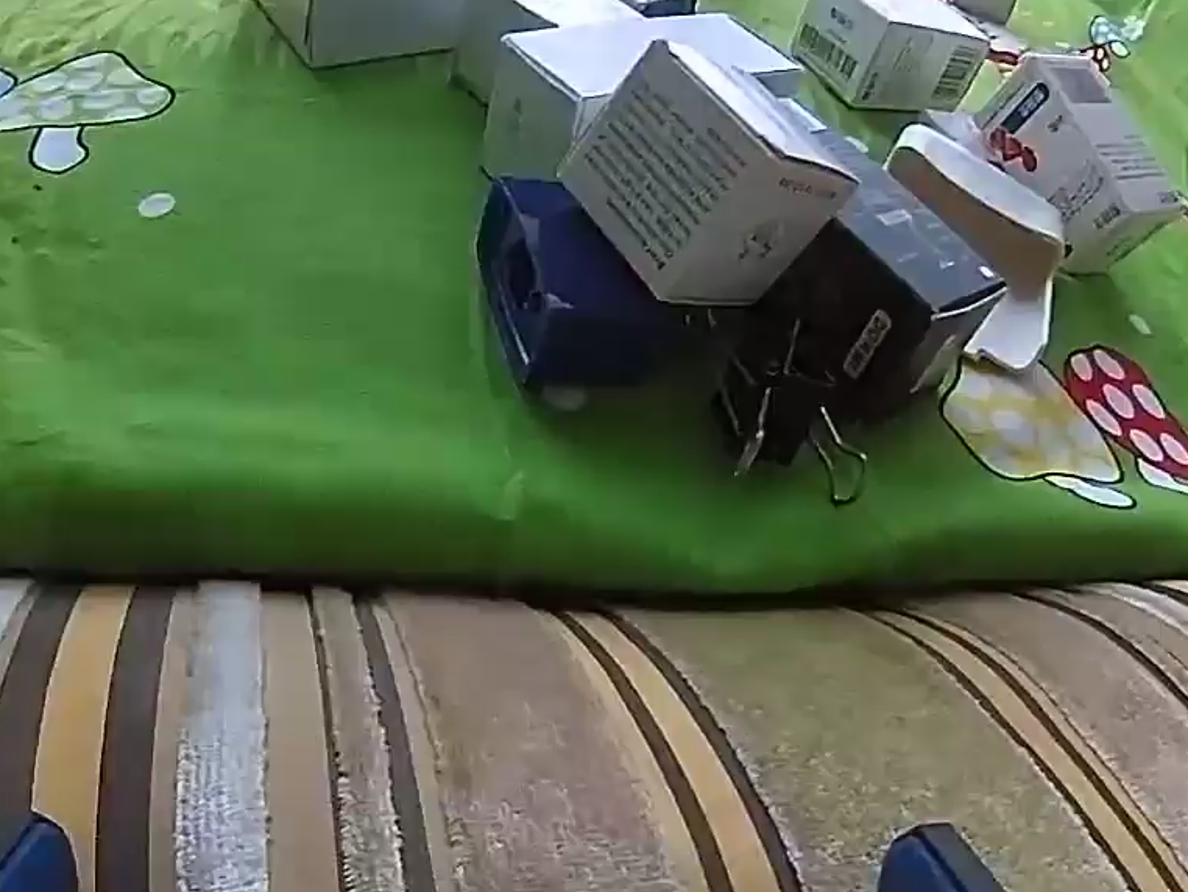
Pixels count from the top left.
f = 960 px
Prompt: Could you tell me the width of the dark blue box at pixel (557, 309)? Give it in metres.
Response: 0.033m

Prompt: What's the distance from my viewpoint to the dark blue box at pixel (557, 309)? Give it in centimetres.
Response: 18.9cm

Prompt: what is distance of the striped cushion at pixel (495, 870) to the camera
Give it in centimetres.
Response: 11.1cm

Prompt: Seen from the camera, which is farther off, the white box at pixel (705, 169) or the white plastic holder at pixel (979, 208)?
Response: the white plastic holder

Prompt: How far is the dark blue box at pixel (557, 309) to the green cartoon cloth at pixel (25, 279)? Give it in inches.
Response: 4.9in

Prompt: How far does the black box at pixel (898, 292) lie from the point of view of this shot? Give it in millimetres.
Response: 190mm

